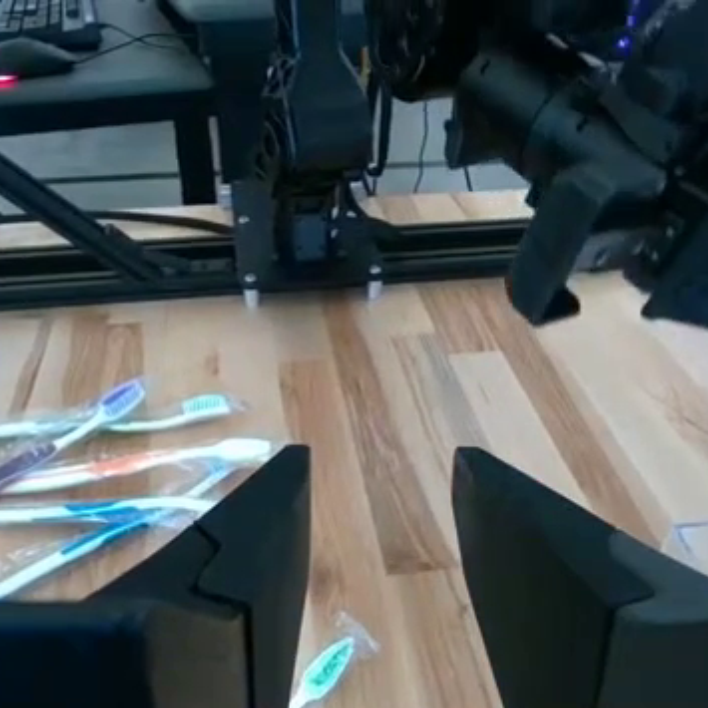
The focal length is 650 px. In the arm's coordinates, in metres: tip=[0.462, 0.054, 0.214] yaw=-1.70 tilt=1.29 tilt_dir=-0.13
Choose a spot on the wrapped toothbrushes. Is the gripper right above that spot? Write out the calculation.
Wrapped toothbrushes: pixel (60, 479)
Spot straight below the gripper: below the image
Gap right in the image: about -0.169 m
Gap up in the image: about 0.190 m
Image right, in the arm's axes = (cos(yaw), sin(yaw)) = (cos(-1.70), sin(-1.70)) = (-0.129, -0.992)
Image up, in the arm's axes = (-sin(yaw), cos(yaw)) = (0.992, -0.129)
Move = gap right * image right + gap up * image up = -0.169 * (-0.129, -0.992) + 0.190 * (0.992, -0.129) = (0.210, 0.143) m
Goal = tip + move = (0.462, 0.054) + (0.210, 0.143) = (0.672, 0.197) m
Distance to move = sqrt(0.210^2 + 0.143^2) = 0.254 m
Lined up (within 0.02 m)? 0.254 >= 0.02, so no
